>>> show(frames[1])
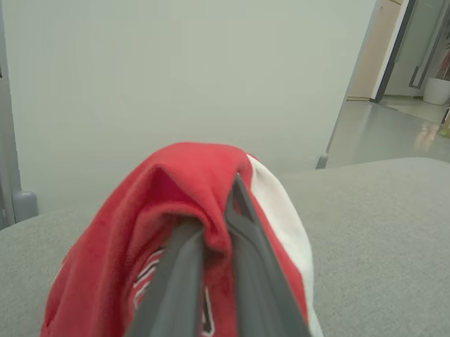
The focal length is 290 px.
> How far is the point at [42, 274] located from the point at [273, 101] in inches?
28.2 inches
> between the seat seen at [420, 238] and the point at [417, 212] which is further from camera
the point at [417, 212]
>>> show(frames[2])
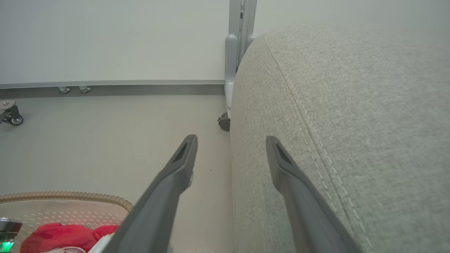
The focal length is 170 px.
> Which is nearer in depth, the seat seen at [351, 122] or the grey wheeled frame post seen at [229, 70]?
the seat
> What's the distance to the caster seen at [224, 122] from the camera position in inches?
21.8 inches
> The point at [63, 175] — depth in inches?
17.5 inches
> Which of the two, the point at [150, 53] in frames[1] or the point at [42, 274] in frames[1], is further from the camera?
the point at [150, 53] in frames[1]
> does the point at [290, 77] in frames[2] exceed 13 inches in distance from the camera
nope
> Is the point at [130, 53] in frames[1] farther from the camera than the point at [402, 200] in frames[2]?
yep
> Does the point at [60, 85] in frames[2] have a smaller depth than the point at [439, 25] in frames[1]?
yep
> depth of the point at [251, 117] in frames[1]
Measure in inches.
32.3 inches
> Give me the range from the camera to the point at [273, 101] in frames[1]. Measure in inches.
33.1 inches
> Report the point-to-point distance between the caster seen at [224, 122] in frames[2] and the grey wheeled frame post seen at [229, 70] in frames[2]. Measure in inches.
7.7 inches
